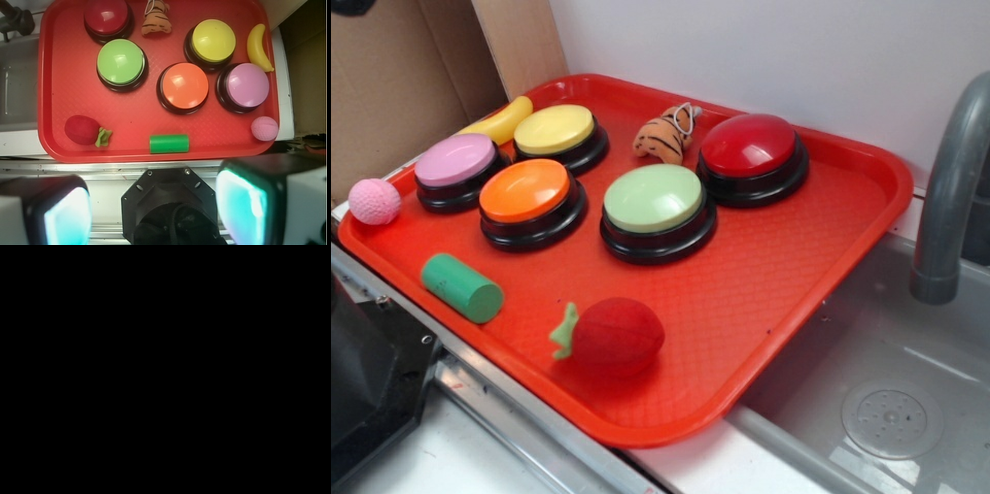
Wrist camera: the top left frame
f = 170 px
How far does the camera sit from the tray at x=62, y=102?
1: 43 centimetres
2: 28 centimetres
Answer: 2
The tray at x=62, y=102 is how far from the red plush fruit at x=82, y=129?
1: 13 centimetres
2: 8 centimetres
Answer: 2
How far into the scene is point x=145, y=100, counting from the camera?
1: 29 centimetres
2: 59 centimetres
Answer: 1
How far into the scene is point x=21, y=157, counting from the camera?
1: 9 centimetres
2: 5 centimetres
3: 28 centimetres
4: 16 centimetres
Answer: 3
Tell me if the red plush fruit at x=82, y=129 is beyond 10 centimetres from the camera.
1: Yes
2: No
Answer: 1
